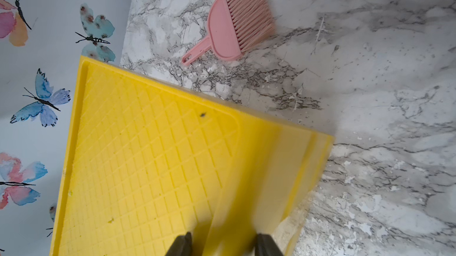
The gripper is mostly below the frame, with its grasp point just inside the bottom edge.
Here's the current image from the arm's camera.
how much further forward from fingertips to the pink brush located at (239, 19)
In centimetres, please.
The pink brush located at (239, 19): 31.6 cm.
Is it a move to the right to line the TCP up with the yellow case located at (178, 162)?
no
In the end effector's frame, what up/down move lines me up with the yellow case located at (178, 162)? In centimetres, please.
It's 3.0 cm up in the gripper's frame.
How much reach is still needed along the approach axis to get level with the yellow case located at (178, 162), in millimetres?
Close to 24 mm.
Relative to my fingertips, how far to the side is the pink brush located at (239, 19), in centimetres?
Something like 3.2 cm to the right.
